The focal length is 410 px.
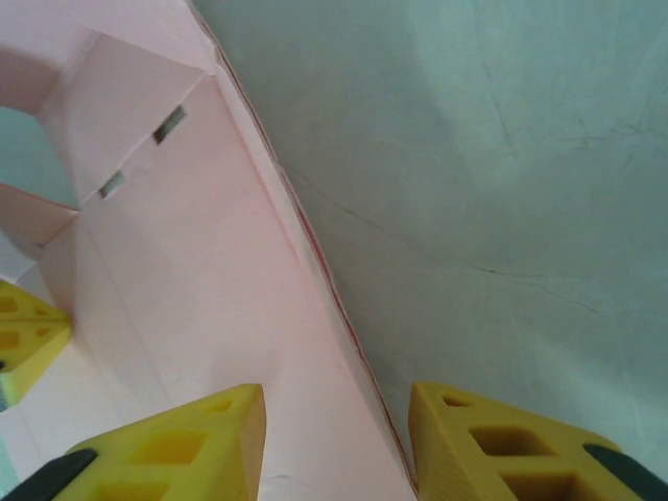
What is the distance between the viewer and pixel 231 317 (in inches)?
6.06

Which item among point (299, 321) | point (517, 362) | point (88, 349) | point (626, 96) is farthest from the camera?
point (88, 349)

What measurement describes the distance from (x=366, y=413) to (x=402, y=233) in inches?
2.43

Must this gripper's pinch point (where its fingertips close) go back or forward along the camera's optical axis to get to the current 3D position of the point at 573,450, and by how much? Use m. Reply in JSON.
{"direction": "back", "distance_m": 0.032}

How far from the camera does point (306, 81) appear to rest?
0.120m

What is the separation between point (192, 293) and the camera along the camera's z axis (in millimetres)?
161

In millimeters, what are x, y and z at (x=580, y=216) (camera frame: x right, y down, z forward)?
(59, -8, 95)

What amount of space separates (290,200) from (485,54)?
0.221 ft

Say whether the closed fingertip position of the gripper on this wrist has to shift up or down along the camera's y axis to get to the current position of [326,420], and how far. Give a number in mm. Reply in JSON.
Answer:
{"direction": "down", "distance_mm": 24}

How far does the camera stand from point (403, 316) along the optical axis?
4.77 inches

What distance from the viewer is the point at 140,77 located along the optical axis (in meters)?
0.150

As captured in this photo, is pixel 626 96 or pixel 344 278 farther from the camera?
pixel 344 278

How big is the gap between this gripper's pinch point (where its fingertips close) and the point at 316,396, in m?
0.052

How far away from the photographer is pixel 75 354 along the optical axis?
0.695ft

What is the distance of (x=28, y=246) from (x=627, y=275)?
0.252m

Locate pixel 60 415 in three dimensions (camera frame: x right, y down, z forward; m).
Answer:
(-0.155, 0.095, 0.234)

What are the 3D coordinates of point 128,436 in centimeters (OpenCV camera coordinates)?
(-3.4, 3.1, 6.8)

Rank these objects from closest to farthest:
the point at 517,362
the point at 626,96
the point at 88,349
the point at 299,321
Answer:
the point at 626,96, the point at 517,362, the point at 299,321, the point at 88,349

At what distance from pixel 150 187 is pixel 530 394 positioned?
147 mm

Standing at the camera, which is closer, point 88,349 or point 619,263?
point 619,263

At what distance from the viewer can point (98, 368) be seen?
0.204 m

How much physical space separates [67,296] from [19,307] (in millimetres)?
20

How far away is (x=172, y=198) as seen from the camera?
155 mm

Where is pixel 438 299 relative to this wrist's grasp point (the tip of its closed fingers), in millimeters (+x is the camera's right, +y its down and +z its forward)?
(29, -22, 22)

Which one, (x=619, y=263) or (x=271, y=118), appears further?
(x=271, y=118)

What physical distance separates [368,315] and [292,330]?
3.0cm

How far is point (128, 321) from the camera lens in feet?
0.604
